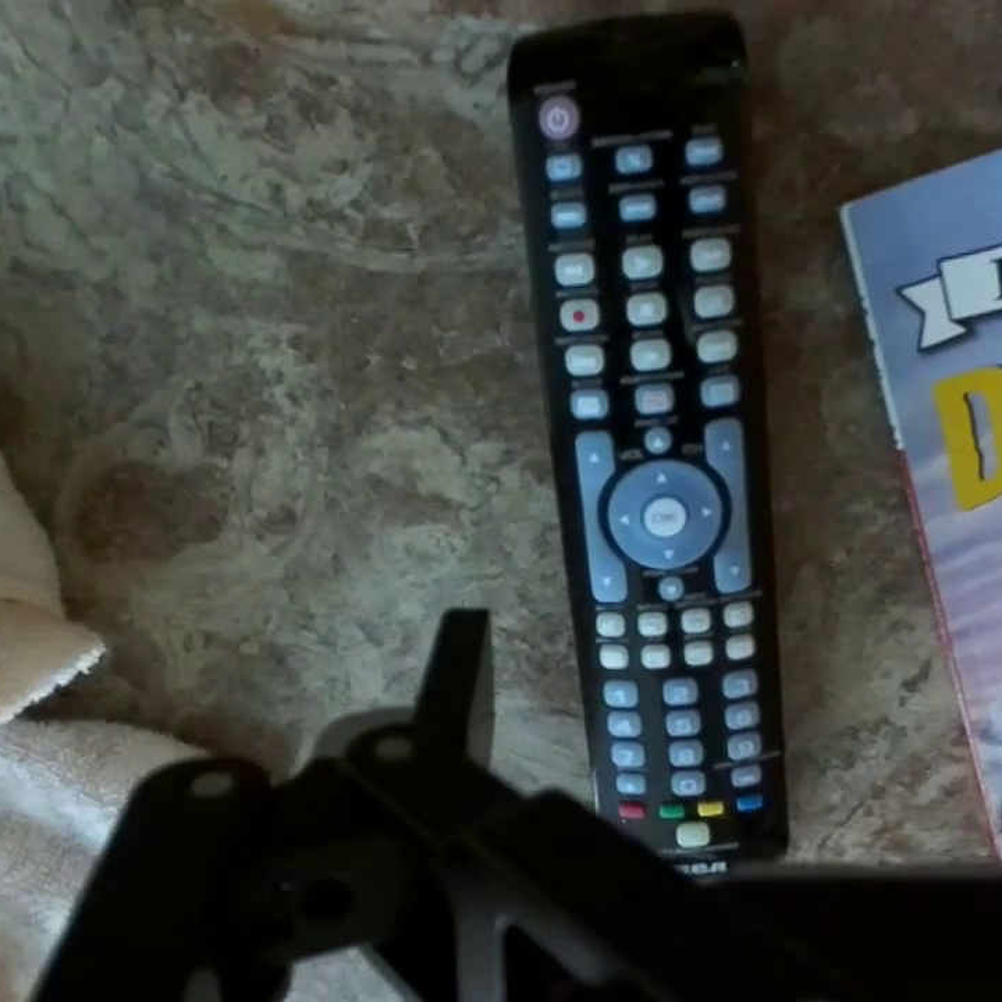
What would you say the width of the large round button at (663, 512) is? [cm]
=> 2.5 cm
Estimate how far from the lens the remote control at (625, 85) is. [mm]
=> 196 mm
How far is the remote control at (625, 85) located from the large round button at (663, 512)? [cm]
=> 8.7 cm
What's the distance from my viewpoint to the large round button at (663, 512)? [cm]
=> 22.2 cm
